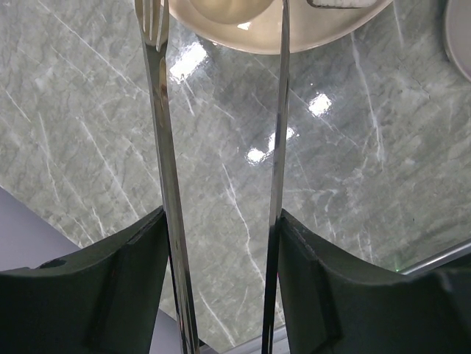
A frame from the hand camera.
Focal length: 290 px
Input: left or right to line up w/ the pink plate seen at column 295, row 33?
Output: Right, that's it.
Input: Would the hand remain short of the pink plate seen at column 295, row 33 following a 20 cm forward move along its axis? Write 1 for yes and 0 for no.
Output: 0
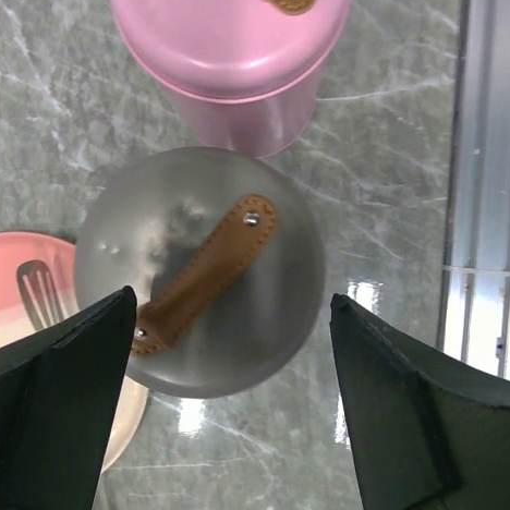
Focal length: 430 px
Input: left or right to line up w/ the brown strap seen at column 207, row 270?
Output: Left, that's it.
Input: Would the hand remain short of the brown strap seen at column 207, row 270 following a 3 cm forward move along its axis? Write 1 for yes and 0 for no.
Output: 0
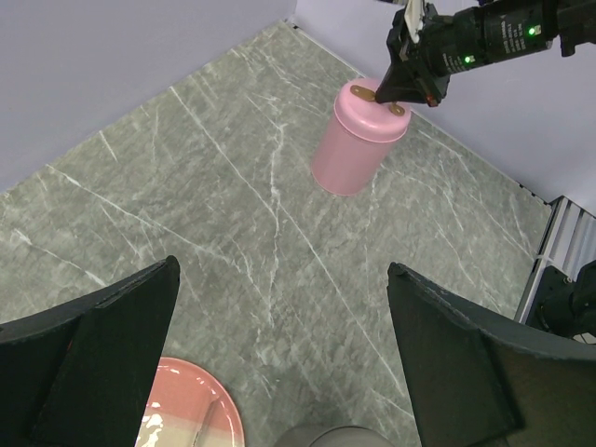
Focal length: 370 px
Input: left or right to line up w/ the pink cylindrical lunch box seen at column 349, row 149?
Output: Right, that's it.
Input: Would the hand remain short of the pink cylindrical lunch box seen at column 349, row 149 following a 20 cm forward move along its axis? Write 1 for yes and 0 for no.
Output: 1
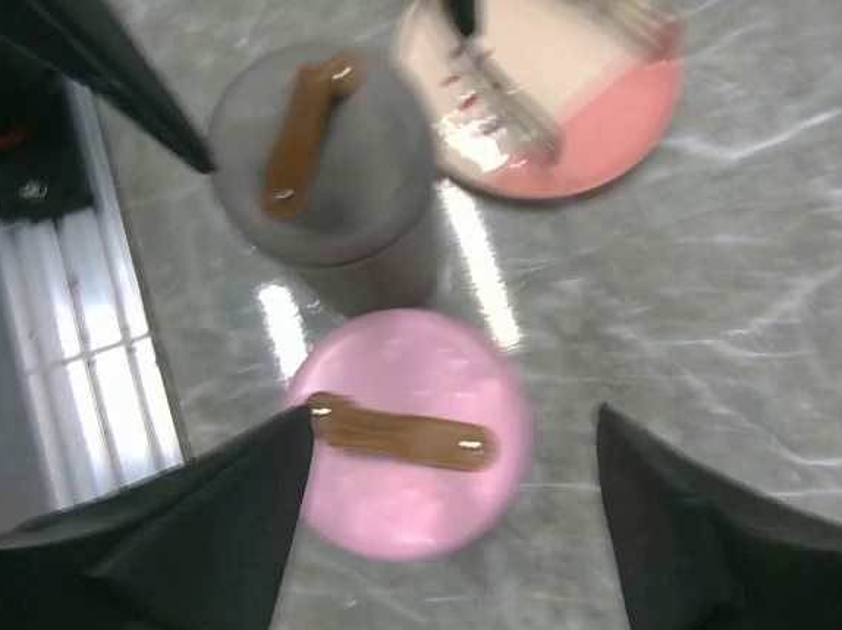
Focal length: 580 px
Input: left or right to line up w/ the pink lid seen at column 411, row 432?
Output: Left, that's it.
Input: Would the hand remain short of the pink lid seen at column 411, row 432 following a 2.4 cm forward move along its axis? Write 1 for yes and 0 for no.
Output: 1
